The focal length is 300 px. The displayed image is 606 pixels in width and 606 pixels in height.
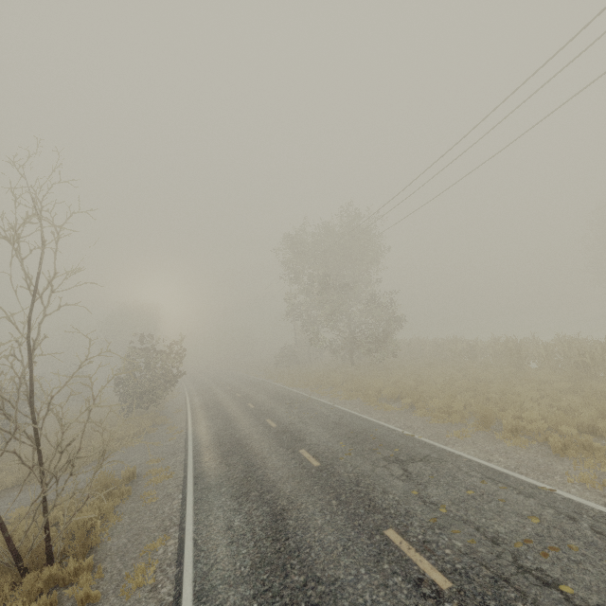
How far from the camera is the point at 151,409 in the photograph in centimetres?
2453

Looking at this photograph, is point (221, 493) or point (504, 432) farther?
point (504, 432)

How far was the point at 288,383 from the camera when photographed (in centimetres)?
2558

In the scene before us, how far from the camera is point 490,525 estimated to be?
18.1 ft

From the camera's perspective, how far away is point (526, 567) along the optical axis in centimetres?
452

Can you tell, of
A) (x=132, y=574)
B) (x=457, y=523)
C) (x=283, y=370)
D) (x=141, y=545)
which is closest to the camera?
(x=457, y=523)

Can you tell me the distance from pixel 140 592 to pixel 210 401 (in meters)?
17.7

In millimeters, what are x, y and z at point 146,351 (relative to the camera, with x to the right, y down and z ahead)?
(-11653, 3626, 22531)

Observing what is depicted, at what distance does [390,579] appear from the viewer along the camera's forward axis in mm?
4691

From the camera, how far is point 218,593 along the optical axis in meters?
5.11

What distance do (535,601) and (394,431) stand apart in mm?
7072

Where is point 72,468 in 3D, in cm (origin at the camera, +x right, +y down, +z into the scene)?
(-512, 367, 672)

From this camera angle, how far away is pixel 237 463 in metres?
10.3

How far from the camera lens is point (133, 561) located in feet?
21.5

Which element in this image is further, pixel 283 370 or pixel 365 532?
pixel 283 370

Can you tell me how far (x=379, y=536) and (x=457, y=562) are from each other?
1368 millimetres

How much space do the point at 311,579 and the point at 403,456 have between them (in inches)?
186

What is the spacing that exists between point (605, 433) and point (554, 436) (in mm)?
1834

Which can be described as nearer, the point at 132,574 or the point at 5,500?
the point at 132,574

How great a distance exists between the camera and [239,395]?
23297mm

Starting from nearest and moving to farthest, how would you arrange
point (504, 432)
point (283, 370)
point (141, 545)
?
point (141, 545) → point (504, 432) → point (283, 370)
